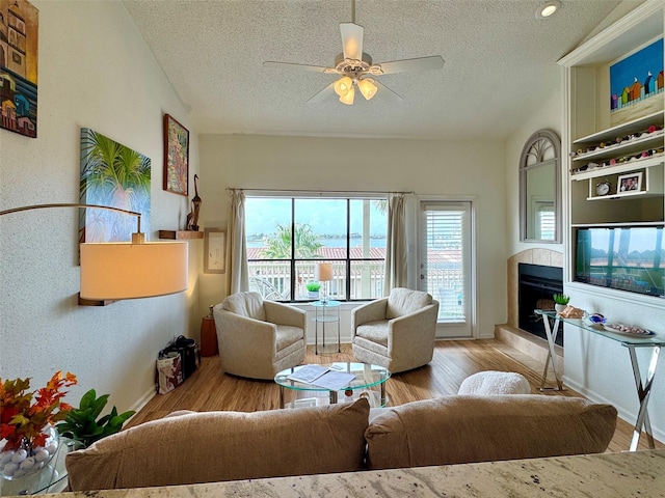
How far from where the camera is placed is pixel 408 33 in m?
2.82

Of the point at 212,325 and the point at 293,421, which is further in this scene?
the point at 212,325

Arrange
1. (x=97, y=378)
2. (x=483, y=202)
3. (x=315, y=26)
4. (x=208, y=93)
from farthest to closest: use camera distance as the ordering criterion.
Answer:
1. (x=483, y=202)
2. (x=208, y=93)
3. (x=315, y=26)
4. (x=97, y=378)

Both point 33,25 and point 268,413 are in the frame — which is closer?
point 268,413

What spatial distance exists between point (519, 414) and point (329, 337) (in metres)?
3.64

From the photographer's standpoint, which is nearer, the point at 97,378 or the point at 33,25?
the point at 33,25

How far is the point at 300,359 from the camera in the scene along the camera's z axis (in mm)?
3615

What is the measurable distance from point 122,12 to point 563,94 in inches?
156

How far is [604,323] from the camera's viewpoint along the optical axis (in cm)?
265

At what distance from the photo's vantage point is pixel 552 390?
3066 millimetres

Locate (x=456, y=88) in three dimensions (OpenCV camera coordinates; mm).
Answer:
(1401, -1811, 3623)

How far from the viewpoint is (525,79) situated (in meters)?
3.50

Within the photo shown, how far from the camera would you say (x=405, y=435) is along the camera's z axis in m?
1.03

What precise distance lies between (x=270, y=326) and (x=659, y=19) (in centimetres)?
399

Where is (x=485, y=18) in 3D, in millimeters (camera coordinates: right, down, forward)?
(1299, -1959, 2721)

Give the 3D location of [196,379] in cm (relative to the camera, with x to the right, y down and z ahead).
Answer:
(-142, 136, 336)

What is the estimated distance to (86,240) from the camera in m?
2.07

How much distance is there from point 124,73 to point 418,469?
3.23 meters

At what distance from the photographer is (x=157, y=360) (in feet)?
10.2

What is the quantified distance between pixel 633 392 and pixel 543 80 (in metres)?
3.14

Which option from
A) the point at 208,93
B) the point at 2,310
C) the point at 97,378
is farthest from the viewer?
the point at 208,93

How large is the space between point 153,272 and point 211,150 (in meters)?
3.72

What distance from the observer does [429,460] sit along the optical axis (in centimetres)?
101
